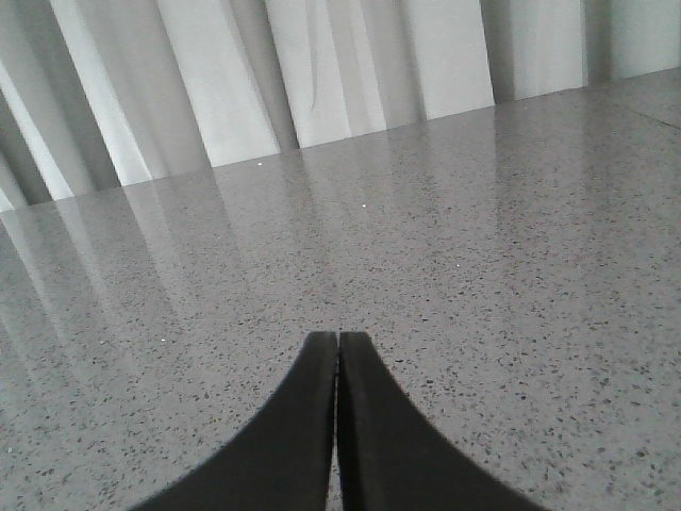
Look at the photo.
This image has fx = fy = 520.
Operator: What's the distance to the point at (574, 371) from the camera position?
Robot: Somewhere near 24.9 centimetres.
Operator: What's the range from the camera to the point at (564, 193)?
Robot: The point at (564, 193) sits about 43.1 centimetres away.
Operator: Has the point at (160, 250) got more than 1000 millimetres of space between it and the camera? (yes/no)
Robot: no
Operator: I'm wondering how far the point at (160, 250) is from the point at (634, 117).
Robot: They're about 51.0 centimetres apart.
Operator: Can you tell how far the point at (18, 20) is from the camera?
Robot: Looks like 67.1 centimetres.
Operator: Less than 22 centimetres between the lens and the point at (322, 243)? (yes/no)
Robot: no
